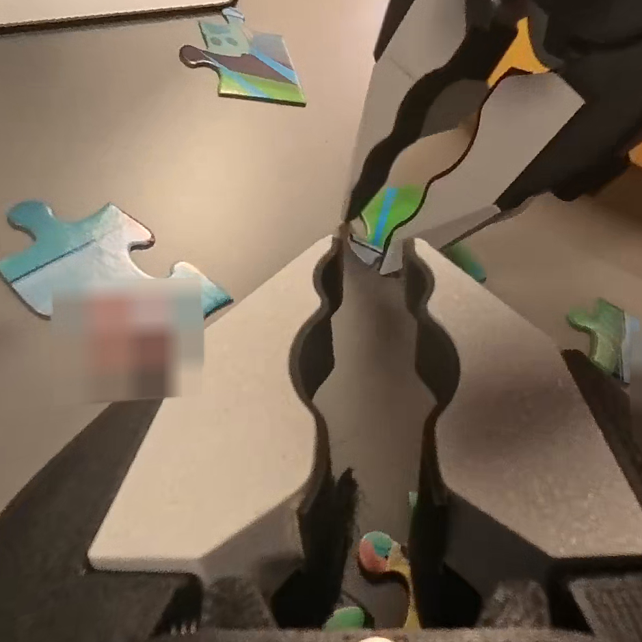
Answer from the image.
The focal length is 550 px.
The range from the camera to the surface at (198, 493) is 74 mm.
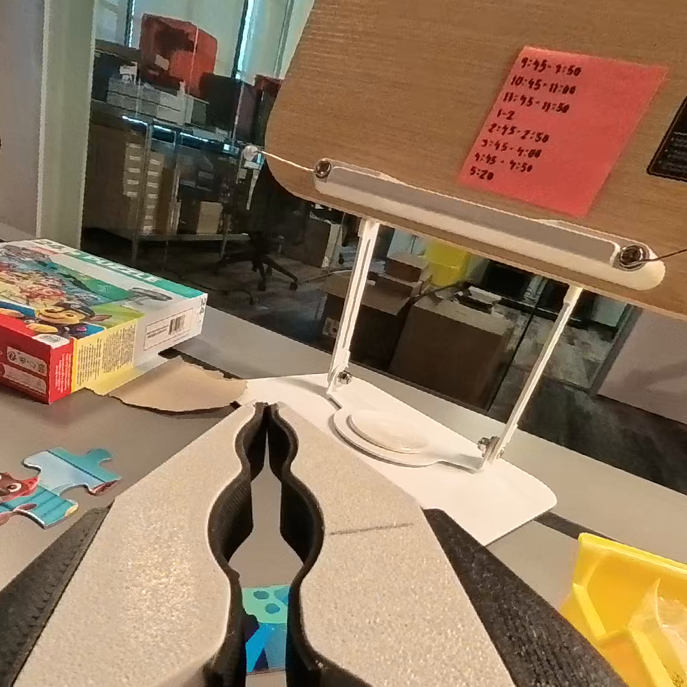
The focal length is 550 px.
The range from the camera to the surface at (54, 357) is 314 mm.
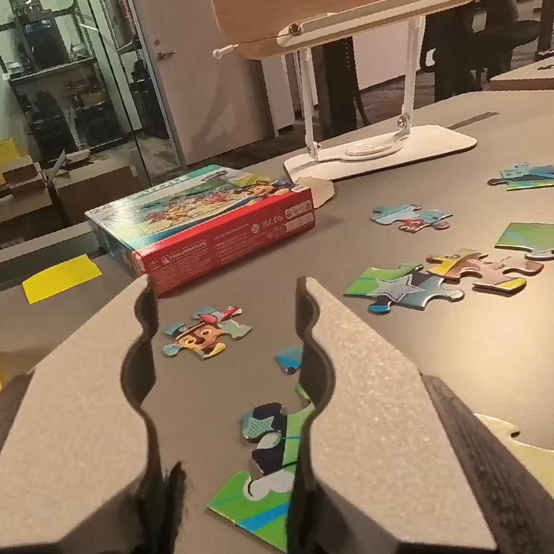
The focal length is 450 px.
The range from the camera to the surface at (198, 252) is 397 mm.
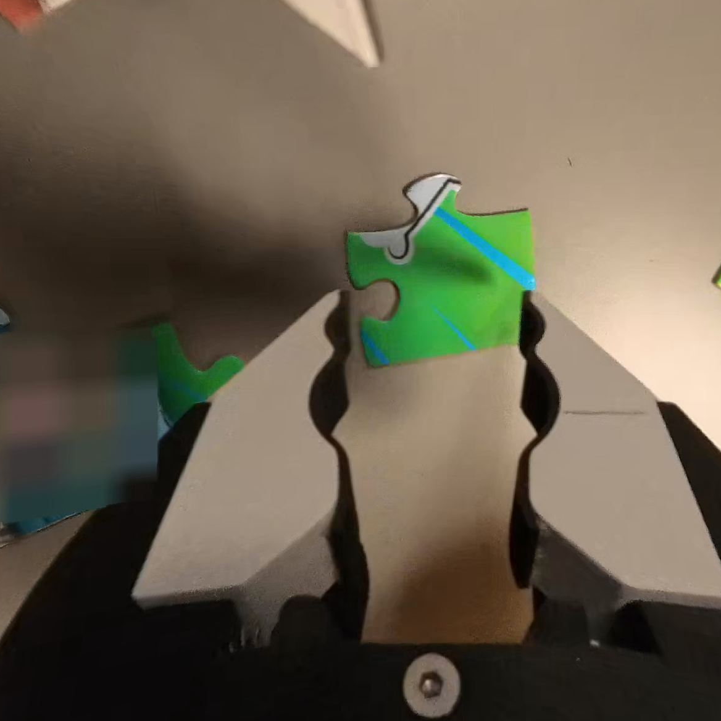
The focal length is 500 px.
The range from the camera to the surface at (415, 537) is 186 mm.
